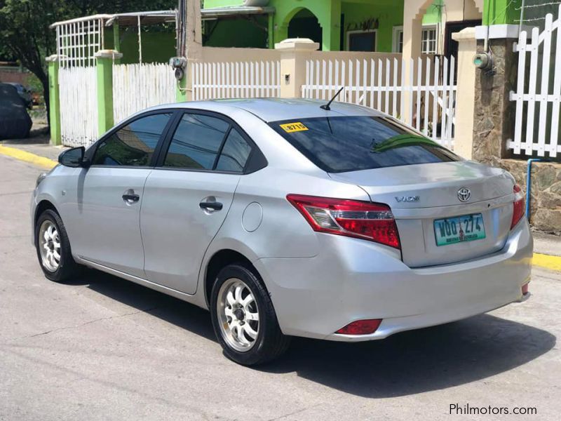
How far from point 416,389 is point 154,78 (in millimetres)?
11833

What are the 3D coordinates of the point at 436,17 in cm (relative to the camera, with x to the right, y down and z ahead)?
(348, -431, 1698)

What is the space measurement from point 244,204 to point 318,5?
14.8m

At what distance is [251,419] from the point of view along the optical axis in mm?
4160

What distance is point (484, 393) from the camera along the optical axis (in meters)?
4.48

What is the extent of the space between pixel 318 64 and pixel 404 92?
182 centimetres

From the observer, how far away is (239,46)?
21891 millimetres

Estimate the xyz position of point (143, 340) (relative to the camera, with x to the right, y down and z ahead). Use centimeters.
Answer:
(-98, 93, 545)

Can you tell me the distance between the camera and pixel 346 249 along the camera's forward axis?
4.23 m

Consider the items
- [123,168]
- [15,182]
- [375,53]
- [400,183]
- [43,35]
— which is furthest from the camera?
[43,35]

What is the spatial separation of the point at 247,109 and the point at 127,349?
1.87 metres

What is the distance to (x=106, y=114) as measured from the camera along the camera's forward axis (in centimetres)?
1672

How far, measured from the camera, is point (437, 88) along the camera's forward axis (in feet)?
32.4

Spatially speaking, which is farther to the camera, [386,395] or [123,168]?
[123,168]

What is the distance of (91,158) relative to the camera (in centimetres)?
641

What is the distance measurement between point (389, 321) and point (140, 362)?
1746 millimetres

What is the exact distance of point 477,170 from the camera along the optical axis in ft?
16.6

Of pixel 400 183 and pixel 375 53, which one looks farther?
pixel 375 53

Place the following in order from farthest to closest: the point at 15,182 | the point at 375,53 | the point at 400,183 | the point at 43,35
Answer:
the point at 43,35
the point at 375,53
the point at 15,182
the point at 400,183

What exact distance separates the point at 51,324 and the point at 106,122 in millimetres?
11485

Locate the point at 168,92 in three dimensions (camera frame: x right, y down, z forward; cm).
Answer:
(-220, -231, 1494)

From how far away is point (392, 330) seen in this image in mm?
4297

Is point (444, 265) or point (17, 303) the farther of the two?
point (17, 303)
